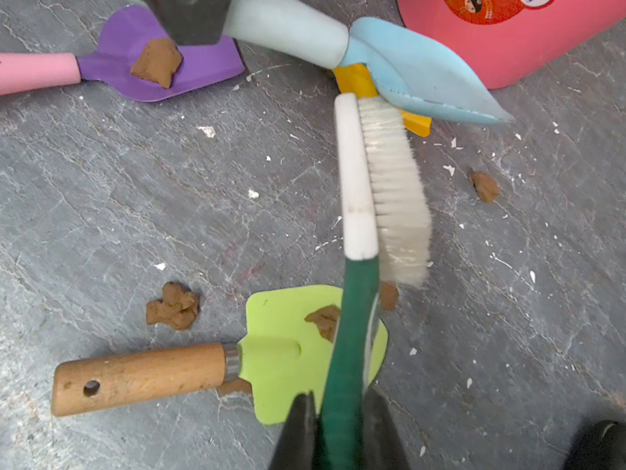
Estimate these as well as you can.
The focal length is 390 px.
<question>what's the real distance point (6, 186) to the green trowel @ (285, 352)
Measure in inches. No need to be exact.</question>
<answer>7</answer>
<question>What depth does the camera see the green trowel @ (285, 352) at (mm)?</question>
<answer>257</answer>
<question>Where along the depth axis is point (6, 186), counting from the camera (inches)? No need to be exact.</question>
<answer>9</answer>
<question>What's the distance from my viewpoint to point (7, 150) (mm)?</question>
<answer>240</answer>
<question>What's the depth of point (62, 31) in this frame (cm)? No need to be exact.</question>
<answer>26</answer>
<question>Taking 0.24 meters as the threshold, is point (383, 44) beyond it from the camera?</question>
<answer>no</answer>
